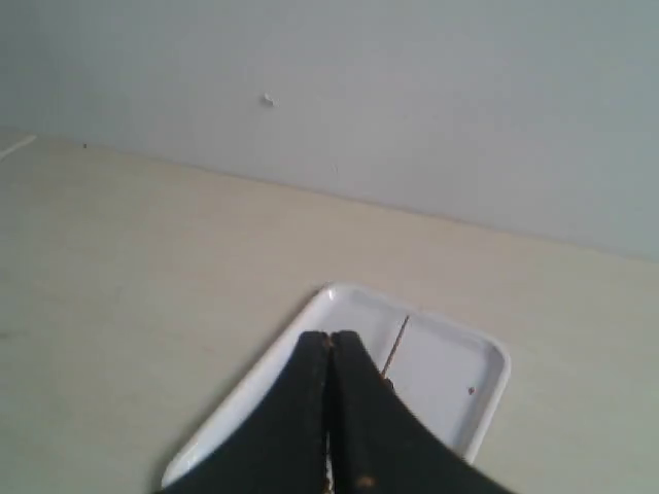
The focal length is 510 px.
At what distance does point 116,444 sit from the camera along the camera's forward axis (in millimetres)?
409

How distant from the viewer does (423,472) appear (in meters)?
0.065

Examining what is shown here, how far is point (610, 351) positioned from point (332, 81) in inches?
14.11

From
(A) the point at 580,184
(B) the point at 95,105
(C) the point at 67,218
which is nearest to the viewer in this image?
(A) the point at 580,184

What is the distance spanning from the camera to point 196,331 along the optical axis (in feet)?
1.611

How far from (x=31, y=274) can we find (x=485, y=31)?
0.537 metres

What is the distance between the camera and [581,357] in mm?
428

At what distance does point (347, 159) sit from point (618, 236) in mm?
288

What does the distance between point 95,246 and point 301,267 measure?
256mm

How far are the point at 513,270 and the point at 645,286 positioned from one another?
11.5cm

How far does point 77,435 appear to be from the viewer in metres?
0.418

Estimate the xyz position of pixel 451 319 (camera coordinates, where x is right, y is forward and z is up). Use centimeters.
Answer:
(11.3, 46.3, -8.4)

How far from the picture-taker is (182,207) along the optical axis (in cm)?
65.0

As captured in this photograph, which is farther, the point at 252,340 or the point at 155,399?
the point at 252,340

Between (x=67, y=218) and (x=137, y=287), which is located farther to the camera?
(x=67, y=218)

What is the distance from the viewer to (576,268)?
1.652 ft

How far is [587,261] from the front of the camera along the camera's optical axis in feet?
1.666

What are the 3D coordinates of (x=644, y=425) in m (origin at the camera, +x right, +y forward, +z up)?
(0.234, 0.379, -0.147)

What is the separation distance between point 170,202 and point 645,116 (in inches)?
20.78

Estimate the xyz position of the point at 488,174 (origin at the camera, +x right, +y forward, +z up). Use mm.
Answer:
(163, 518, 54)

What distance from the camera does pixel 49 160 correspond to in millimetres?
776

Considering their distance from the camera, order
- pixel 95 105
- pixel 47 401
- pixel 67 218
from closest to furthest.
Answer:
pixel 47 401 → pixel 67 218 → pixel 95 105

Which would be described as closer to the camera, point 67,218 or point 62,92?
point 67,218
